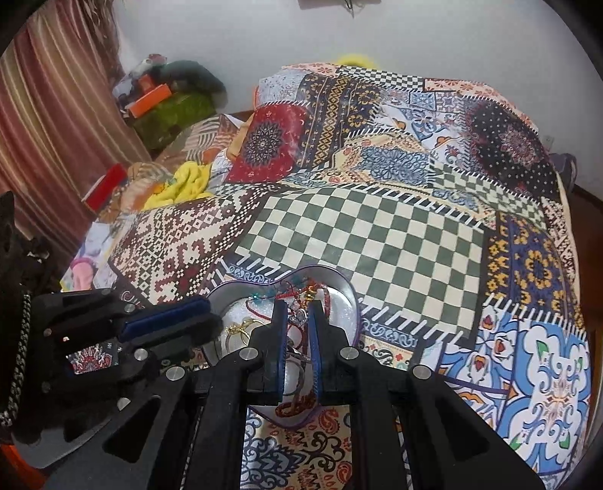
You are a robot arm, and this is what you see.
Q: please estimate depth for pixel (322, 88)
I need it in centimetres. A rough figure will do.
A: 45 cm
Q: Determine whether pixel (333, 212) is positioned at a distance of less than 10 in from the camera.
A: yes
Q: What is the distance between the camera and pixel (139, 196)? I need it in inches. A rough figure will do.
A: 27 in
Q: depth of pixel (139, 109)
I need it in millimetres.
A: 999 mm
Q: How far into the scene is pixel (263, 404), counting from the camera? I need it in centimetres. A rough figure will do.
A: 6 cm
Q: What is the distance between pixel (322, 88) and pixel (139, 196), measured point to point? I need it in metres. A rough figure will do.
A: 0.69 m
